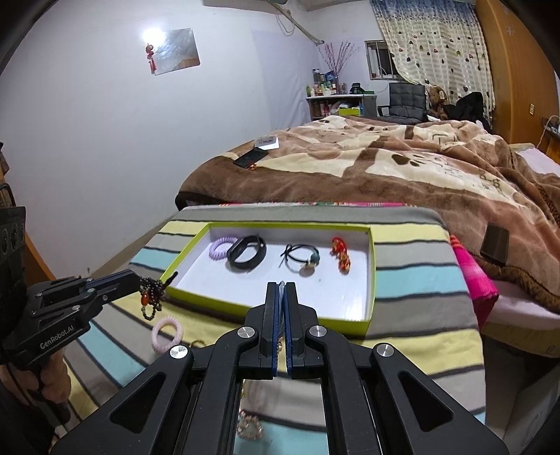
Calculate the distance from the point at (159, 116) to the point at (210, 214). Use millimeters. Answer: approx 1273 millimetres
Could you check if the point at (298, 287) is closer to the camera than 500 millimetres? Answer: Yes
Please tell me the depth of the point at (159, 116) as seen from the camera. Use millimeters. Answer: Maybe 1188 millimetres.
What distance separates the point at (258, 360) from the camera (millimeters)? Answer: Looks like 67 millimetres.
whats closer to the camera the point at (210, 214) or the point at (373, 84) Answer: The point at (210, 214) is the nearer one.
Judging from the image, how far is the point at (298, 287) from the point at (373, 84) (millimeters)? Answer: Somewhere around 2727 millimetres.
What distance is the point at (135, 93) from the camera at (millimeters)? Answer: The point at (135, 93) sits about 984 millimetres away.
